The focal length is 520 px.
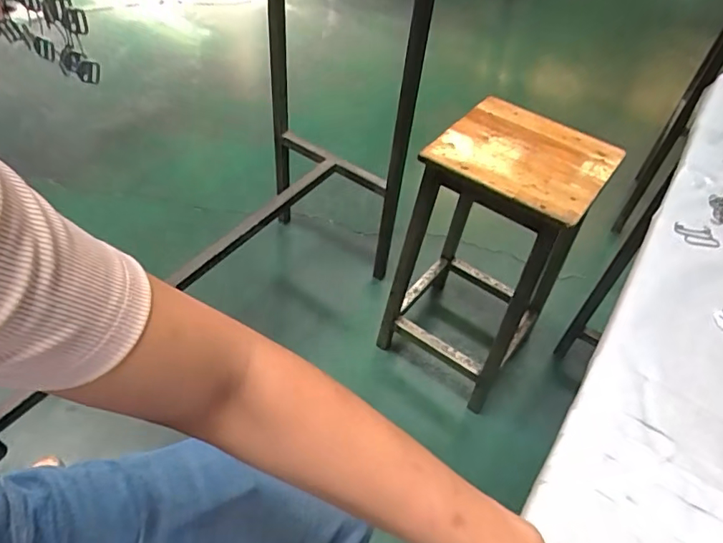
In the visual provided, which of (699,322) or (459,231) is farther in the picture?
(459,231)

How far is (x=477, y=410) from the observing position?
1311 millimetres

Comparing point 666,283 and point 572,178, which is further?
point 572,178

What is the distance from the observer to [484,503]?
1.032 feet

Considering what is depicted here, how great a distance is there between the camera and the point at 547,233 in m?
0.946

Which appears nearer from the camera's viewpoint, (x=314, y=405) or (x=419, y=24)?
(x=314, y=405)

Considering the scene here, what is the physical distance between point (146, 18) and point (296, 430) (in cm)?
256.1

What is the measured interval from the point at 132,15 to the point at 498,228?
196.6 centimetres

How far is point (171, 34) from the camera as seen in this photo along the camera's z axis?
2132mm

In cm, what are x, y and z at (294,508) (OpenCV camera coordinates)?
(-6.5, 22.8, 50.0)

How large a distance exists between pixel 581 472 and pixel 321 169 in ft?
3.782

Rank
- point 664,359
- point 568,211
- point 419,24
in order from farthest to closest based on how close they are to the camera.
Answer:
point 419,24, point 568,211, point 664,359

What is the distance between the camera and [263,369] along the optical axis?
28.9cm

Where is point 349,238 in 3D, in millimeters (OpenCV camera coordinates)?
(-40, -114, 1775)

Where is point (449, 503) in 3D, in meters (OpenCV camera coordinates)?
(0.051, 0.135, 0.301)

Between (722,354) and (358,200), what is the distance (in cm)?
124.9

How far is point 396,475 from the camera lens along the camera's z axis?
296 mm

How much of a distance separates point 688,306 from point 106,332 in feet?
1.747

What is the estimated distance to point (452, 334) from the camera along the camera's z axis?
153.2 centimetres

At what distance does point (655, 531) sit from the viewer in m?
0.366

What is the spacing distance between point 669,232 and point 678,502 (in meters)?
0.332

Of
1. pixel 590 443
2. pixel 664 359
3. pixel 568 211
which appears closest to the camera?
pixel 590 443

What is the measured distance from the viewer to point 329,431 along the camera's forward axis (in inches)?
11.71
